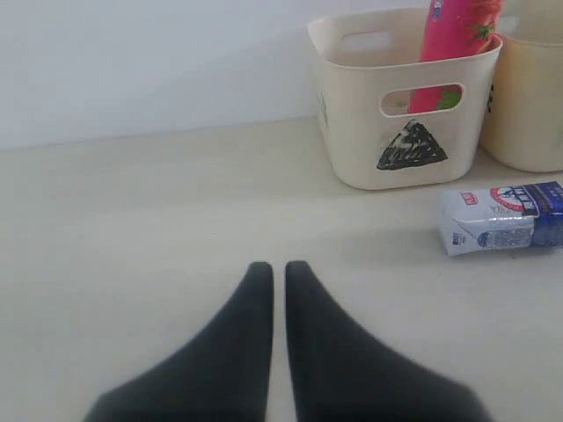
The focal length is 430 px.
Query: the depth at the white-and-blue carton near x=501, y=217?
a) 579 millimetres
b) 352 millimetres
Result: b) 352 millimetres
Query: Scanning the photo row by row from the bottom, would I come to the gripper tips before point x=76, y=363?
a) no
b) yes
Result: a) no
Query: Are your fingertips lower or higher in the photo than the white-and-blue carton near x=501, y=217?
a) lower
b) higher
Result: a) lower
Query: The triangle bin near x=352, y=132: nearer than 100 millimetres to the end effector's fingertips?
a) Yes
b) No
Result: b) No
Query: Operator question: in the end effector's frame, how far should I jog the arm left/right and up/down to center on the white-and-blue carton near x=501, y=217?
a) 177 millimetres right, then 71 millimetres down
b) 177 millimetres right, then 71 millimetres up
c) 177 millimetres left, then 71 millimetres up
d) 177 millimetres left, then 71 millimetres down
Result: a) 177 millimetres right, then 71 millimetres down
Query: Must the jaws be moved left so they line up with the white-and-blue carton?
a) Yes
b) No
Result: b) No
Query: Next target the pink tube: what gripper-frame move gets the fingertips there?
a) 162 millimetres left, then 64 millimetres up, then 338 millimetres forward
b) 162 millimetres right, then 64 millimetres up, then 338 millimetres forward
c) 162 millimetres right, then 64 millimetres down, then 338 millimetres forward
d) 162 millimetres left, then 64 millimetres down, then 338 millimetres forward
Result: b) 162 millimetres right, then 64 millimetres up, then 338 millimetres forward
